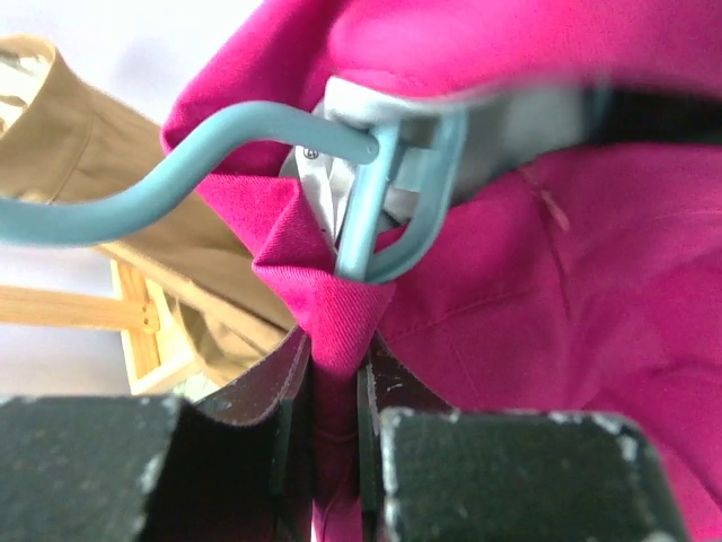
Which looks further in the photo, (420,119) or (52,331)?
(52,331)

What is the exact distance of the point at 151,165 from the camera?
1.247ft

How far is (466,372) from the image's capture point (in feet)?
0.558

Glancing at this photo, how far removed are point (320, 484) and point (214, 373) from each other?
48.9 cm

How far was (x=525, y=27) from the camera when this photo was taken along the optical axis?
0.087m

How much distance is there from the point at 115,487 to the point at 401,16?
97 mm

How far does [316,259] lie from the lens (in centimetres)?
11.3

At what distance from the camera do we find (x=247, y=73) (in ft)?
0.356

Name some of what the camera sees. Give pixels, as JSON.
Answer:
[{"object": "teal hanger", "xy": [214, 130]}]

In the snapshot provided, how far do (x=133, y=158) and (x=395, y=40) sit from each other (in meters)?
0.336

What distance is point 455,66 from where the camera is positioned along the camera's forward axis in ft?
0.305

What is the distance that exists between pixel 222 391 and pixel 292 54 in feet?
0.274

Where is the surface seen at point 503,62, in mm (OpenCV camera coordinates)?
(30, -44, 92)

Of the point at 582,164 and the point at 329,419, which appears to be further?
the point at 582,164

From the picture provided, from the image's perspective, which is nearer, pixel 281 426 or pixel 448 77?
pixel 281 426

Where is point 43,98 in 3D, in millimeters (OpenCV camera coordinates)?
(-218, -121, 302)

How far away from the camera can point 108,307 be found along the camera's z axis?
0.654m

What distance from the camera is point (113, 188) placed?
12.81 inches
